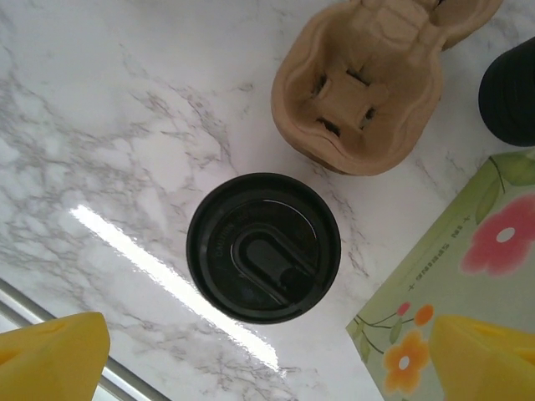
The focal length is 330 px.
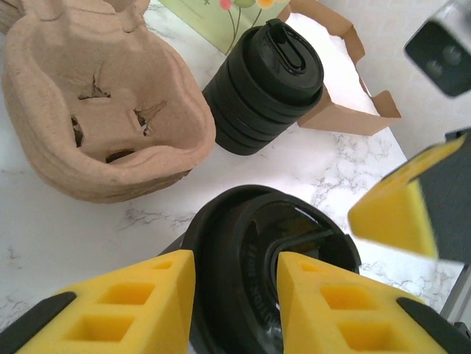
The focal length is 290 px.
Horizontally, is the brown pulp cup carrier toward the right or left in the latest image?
left
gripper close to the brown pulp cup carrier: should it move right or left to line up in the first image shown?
right
